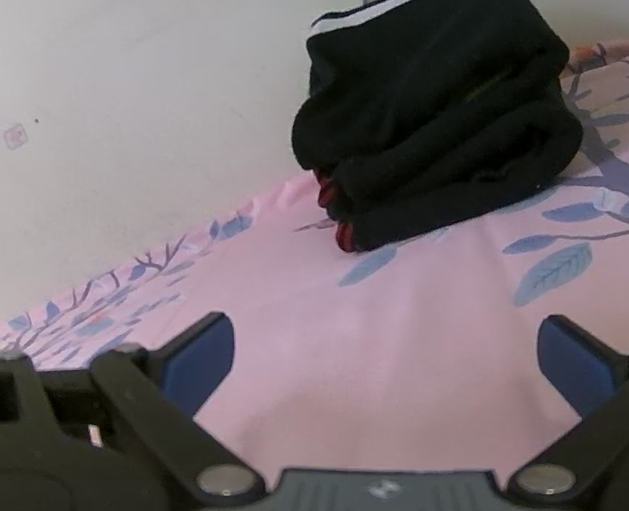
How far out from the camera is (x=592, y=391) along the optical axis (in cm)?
9.4

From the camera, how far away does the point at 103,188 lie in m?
0.605

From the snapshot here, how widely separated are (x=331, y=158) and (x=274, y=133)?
0.705ft

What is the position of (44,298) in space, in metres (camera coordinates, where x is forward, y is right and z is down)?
(0.672, -0.368, 0.066)

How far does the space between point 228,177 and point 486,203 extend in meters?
0.348

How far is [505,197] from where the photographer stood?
0.306 m

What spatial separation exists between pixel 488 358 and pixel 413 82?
0.210 meters

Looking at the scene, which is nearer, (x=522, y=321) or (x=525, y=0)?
(x=522, y=321)

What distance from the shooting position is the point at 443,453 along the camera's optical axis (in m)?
0.165

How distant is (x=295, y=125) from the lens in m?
0.386

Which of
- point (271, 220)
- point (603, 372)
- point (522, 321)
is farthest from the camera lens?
point (271, 220)

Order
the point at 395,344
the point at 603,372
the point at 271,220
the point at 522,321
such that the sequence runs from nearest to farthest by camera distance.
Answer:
the point at 603,372, the point at 522,321, the point at 395,344, the point at 271,220

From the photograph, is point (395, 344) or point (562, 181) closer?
point (395, 344)

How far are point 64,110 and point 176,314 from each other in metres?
0.319

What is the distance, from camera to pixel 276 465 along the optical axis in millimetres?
200

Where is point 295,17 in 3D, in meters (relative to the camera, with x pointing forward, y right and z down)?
(0.520, -0.025, -0.243)

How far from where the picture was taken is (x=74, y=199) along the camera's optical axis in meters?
0.614

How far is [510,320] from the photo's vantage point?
0.688ft

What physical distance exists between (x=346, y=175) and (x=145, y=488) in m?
0.302

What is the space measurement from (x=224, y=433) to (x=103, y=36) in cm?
47.8

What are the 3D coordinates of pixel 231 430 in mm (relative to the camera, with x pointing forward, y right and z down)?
(236, -39, 79)

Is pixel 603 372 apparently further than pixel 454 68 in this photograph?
No

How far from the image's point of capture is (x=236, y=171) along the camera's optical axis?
0.588m
